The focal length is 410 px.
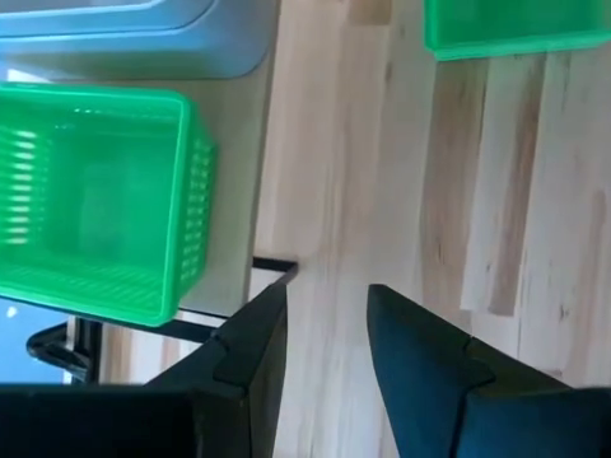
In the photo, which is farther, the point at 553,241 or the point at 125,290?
the point at 553,241

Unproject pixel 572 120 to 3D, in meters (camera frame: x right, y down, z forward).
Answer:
(0.223, -0.091, 0.347)

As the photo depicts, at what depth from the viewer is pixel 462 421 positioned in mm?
60

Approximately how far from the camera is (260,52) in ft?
0.781

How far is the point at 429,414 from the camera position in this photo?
0.070 meters

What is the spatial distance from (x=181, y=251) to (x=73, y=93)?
0.099m

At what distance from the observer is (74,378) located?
0.442m

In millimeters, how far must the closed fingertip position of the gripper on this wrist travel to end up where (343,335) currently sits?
295

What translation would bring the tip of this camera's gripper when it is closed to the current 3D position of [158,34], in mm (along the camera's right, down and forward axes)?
(-72, -105, 69)

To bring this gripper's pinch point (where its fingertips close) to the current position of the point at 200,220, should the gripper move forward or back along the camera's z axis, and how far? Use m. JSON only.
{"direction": "forward", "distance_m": 0.129}

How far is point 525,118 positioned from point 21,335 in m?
1.768

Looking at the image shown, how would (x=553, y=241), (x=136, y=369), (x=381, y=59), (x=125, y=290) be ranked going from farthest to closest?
(x=136, y=369) → (x=381, y=59) → (x=553, y=241) → (x=125, y=290)

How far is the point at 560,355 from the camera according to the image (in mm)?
352

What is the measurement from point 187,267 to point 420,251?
227 mm

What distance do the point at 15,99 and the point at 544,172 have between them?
0.389m

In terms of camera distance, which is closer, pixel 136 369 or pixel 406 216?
pixel 406 216

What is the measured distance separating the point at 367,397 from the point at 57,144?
33.3cm

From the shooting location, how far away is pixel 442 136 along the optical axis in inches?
14.55

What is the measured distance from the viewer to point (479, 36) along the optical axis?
36.0cm

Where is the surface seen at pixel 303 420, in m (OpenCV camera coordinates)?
(-0.002, 0.188, 0.402)

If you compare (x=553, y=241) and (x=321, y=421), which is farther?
(x=321, y=421)

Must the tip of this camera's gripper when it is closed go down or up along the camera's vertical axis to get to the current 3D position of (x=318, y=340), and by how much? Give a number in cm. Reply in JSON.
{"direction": "down", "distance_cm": 8.7}

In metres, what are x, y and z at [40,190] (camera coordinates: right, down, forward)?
(-0.182, -0.027, 0.277)

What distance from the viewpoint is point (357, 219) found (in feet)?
1.271

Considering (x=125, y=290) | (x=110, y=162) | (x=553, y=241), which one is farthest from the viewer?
(x=553, y=241)

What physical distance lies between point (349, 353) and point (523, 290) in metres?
0.164

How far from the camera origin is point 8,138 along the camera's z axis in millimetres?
258
